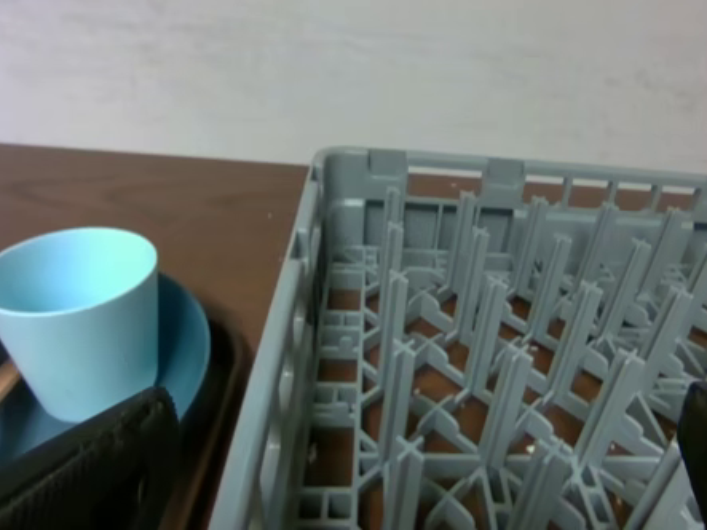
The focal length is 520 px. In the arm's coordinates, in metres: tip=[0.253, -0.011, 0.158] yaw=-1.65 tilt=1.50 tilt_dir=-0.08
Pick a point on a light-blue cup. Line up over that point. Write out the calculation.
Light-blue cup: at (64, 289)
Going straight down, the gripper lands: below the picture
Error right in the picture ≈ -0.184 m
Error up in the picture ≈ 0.163 m
Picture right, in the arm's axes = (cos(yaw), sin(yaw)) = (cos(-1.65), sin(-1.65)) = (-0.079, -0.997)
Picture up, in the arm's axes = (-sin(yaw), cos(yaw)) = (0.997, -0.079)
Move = error right * picture right + error up * picture up = -0.184 * (-0.079, -0.997) + 0.163 * (0.997, -0.079) = (0.177, 0.171) m
New position = tip + move = (0.253, -0.011) + (0.177, 0.171) = (0.430, 0.160) m
Distance to move = sqrt(0.177^2 + 0.171^2) = 0.246 m
Lined up before the move (within 0.02 m)? 0.246 >= 0.02, so no
